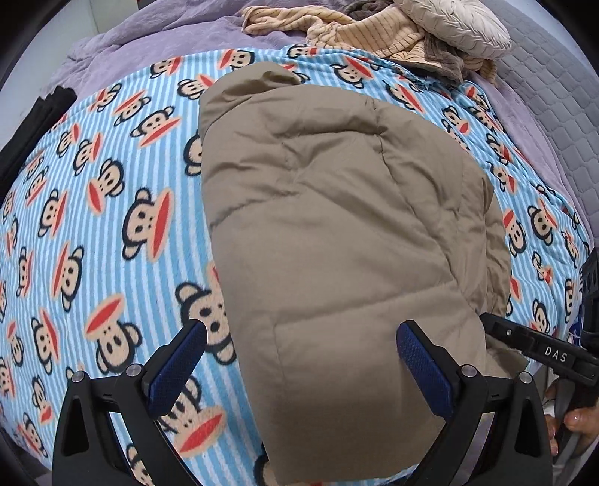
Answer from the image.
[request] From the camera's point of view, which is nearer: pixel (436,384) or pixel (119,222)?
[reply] Pixel (436,384) and pixel (119,222) differ in depth, and the closer of them is pixel (436,384).
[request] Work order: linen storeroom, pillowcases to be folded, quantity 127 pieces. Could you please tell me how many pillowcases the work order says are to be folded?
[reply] The work order lists 127 pillowcases to be folded.
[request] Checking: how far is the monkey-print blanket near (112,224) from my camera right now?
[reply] The monkey-print blanket near (112,224) appears at a camera distance of 19.8cm.
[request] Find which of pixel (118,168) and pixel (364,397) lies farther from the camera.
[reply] In this photo, of pixel (118,168) and pixel (364,397), the more distant one is pixel (118,168).
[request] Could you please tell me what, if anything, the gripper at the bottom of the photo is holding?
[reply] Nothing; its jaws are open
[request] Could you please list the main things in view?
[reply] Patterned fabric, tan padded item, bedding, cushion, black grippers, fingers
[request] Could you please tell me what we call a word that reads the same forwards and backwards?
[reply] A palindrome
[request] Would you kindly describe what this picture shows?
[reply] A tan padded fabric item lies on blue striped cloth with a cartoon monkey print, with open black gripper jaws in the foreground and another handheld device at the right.
